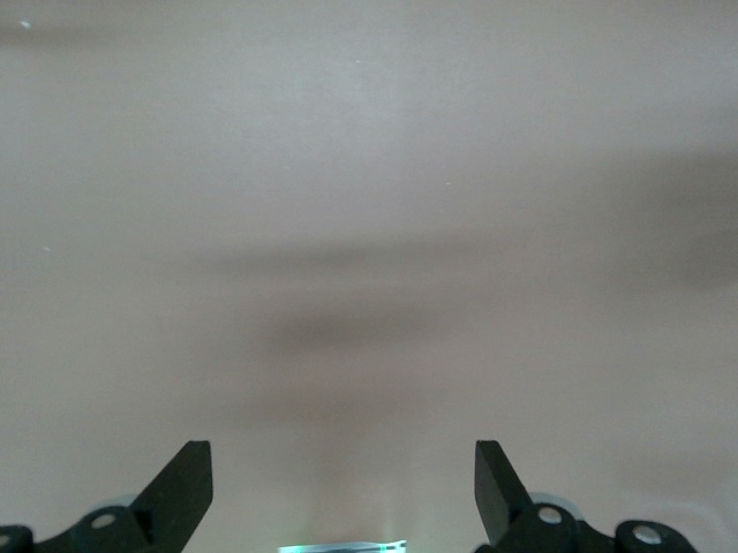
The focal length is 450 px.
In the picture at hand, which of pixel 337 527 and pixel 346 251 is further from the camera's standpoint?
pixel 337 527

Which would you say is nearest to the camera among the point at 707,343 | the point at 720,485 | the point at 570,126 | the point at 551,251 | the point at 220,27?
the point at 220,27

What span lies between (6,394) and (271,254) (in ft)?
1.348

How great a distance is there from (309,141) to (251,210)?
0.108 metres

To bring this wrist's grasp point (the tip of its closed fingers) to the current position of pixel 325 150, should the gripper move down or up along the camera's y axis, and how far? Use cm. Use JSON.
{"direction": "up", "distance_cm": 21.7}

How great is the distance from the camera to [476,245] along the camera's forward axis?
0.571 metres

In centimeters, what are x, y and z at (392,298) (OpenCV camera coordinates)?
(2.6, 2.3, 58.5)

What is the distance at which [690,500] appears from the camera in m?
0.711

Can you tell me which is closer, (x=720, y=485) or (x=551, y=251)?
(x=551, y=251)

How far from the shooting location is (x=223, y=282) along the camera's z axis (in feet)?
1.857

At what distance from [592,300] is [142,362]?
0.609 meters

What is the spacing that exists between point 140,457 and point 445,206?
1.809ft

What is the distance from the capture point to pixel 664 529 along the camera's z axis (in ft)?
0.311

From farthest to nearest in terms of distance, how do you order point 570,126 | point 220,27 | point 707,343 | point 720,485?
1. point 720,485
2. point 707,343
3. point 570,126
4. point 220,27

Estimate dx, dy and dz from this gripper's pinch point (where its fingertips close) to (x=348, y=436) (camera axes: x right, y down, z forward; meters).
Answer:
(-0.024, 0.160, 0.477)

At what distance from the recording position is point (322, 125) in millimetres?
518

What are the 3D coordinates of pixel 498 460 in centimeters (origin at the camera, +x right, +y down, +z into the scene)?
(3.7, 5.3, 13.2)

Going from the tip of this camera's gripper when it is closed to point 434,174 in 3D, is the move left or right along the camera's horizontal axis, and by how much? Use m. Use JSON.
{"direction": "right", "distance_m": 0.085}

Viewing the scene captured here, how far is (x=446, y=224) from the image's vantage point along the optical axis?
0.561 m

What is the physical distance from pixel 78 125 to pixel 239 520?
58.3 cm

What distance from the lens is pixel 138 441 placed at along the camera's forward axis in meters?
0.626

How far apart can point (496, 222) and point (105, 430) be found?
0.602 m

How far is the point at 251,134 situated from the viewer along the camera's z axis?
51.7 centimetres

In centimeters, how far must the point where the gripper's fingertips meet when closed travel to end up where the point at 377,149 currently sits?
42.6

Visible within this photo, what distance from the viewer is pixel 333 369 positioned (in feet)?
2.000

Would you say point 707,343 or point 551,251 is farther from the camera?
point 707,343

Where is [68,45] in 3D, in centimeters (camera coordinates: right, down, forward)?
(-32.9, -25.6, 48.0)
